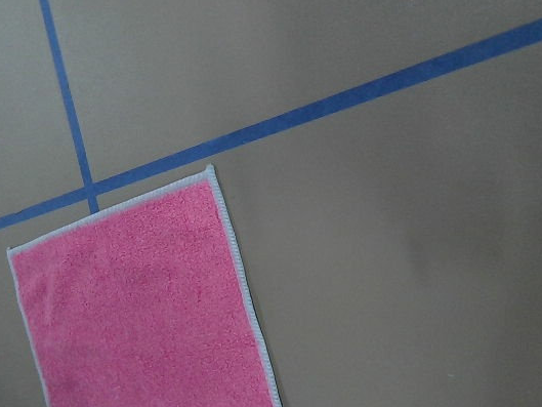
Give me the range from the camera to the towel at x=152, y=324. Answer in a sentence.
The camera is 35.7 centimetres from the towel at x=152, y=324.
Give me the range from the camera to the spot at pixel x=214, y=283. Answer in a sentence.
The camera is 32.8 centimetres from the spot at pixel x=214, y=283.
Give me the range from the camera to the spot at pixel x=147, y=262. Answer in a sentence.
The camera is 35.4 centimetres from the spot at pixel x=147, y=262.
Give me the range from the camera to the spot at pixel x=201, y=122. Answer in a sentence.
The camera is 32.6 centimetres from the spot at pixel x=201, y=122.
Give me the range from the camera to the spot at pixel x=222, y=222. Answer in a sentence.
The camera is 32.2 centimetres from the spot at pixel x=222, y=222.
